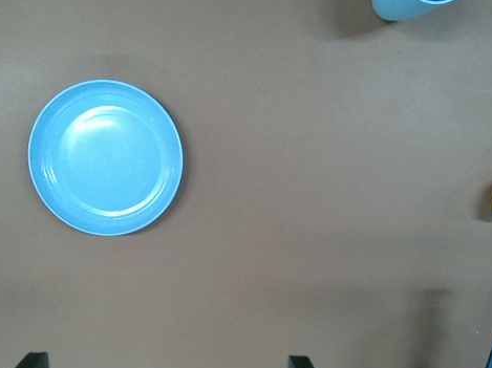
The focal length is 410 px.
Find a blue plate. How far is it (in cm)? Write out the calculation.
Position in the image: (105, 157)
Edges: (49, 101), (162, 214)
Size in the image = sqrt((162 - 49)^2 + (214 - 101)^2) = 160 px
True size: about 20.4 cm
Depth = focal length * true size / size in the image = 410 * 20.4 / 160 = 52.3 cm
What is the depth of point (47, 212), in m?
0.560
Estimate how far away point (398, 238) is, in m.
0.561
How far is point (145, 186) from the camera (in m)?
0.547
